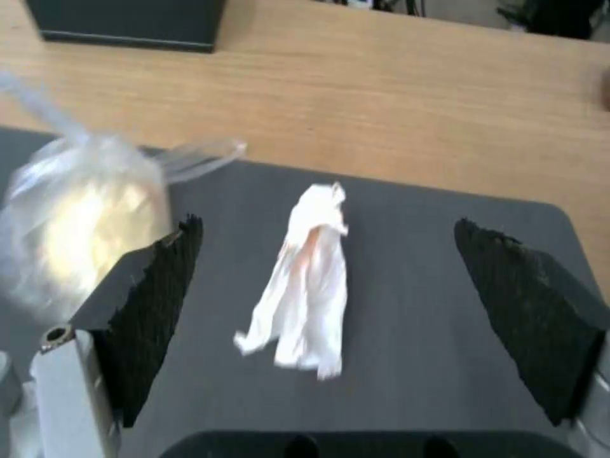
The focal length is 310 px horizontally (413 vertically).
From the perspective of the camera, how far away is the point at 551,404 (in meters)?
0.081

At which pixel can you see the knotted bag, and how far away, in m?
(83, 216), 0.194 m

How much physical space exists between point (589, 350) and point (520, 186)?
289 millimetres

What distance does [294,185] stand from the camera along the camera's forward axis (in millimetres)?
285

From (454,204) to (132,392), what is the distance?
285 millimetres

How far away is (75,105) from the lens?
0.319 meters

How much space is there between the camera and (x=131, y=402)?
77mm

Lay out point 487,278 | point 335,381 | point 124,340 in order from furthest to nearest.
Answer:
point 335,381
point 487,278
point 124,340

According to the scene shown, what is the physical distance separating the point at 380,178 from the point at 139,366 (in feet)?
0.844

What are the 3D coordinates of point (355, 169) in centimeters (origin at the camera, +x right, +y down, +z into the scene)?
(4.9, -4.4, 30.4)

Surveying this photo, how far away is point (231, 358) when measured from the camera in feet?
0.684

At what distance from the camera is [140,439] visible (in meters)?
0.182

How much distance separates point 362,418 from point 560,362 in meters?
0.139

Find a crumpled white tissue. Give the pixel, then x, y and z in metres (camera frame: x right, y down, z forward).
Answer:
(309,287), at (0.002, 0.030, 0.217)

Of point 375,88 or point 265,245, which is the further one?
point 375,88

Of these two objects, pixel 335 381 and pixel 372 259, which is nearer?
pixel 335 381

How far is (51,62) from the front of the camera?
0.353 meters

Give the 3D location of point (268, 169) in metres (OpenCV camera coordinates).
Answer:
(-0.035, -0.042, 0.292)

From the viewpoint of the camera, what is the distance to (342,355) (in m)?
0.215
